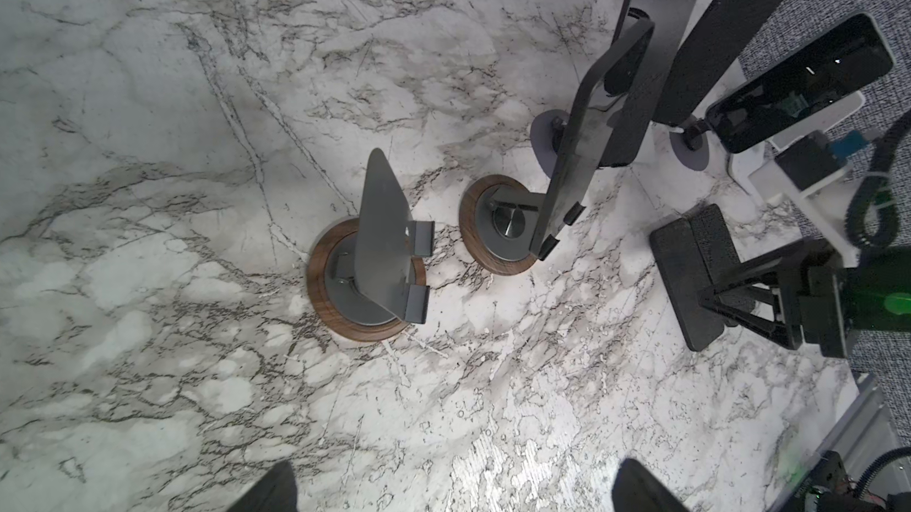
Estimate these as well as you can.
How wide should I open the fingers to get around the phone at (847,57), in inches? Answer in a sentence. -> It's about 2.6 inches across.
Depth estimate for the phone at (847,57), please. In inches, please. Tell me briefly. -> Depth: 14.5 inches.
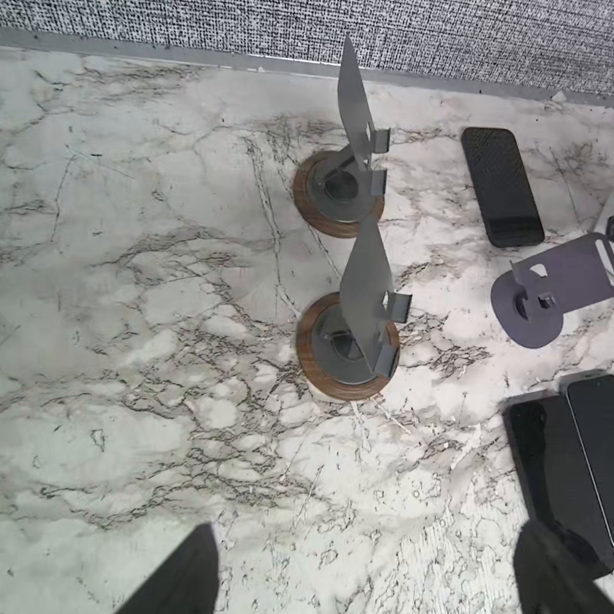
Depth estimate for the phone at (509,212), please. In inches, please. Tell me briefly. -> Depth: 18.4 inches.
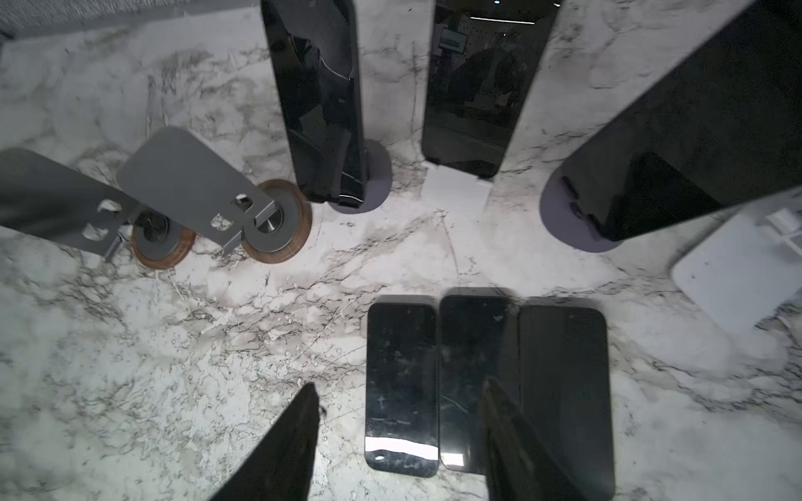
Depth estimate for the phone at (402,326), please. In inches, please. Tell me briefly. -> Depth: 10.9 inches.
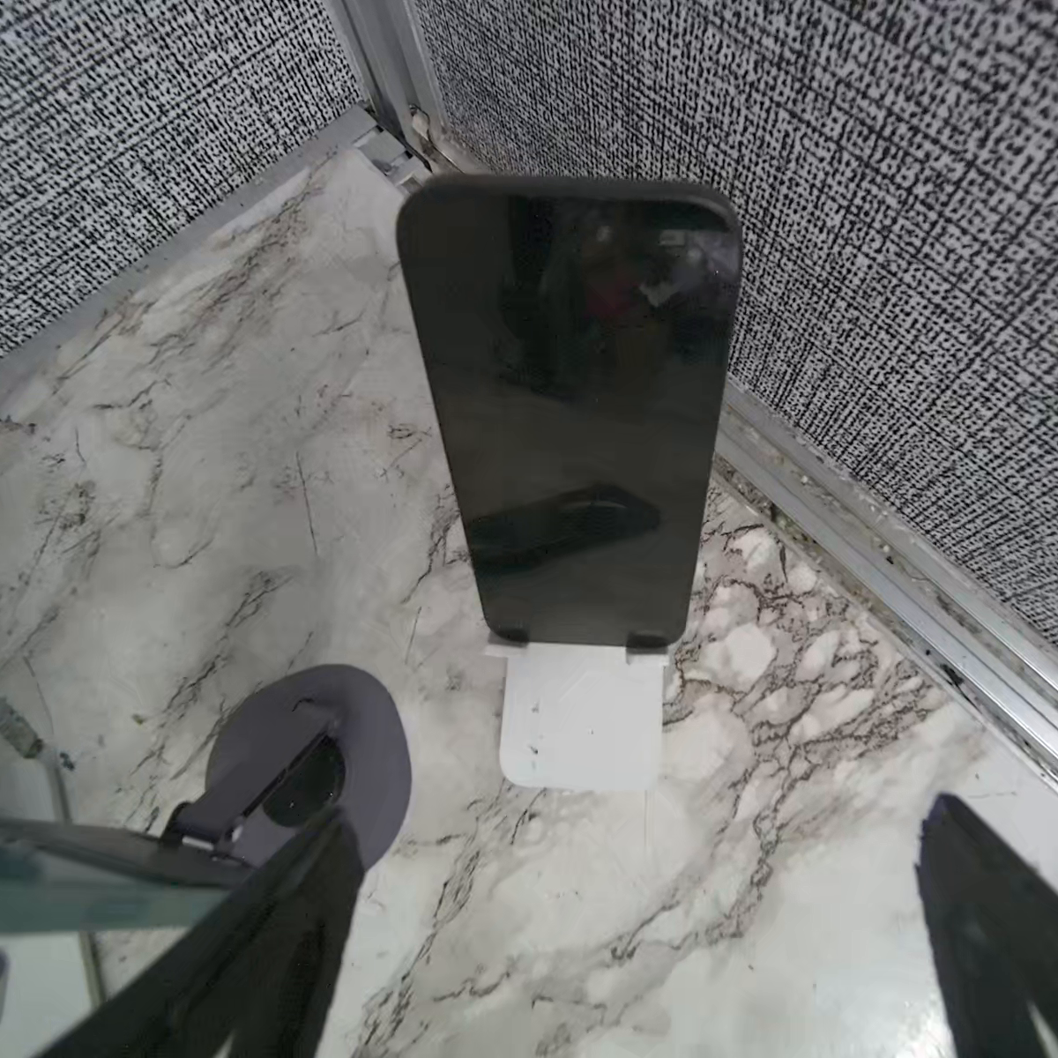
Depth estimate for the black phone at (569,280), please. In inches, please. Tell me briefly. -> Depth: 4.9 inches.
